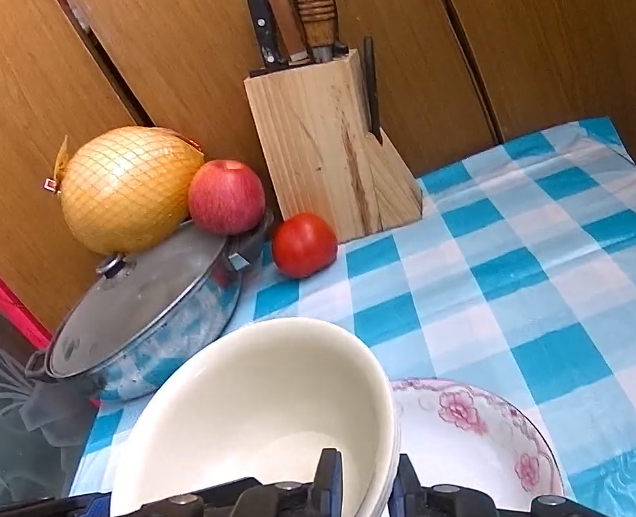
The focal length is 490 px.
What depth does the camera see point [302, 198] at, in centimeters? It's roughly 54.3 centimeters from the lens.
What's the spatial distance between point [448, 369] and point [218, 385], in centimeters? Somewhere around 20.2 centimeters.
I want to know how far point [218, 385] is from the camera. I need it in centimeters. Estimated at 18.0 centimeters.
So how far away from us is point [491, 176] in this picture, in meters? Approximately 0.543 meters.
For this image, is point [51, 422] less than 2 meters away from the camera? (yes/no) yes
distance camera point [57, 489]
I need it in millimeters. Estimated at 779 millimeters.
